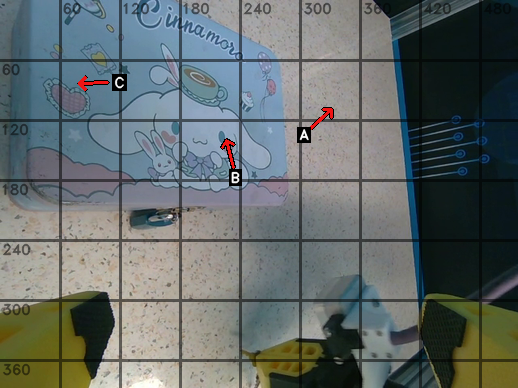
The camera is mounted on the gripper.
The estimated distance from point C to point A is 15.1 inches.
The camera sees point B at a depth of 8.4 inches.
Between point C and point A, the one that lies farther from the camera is point A.
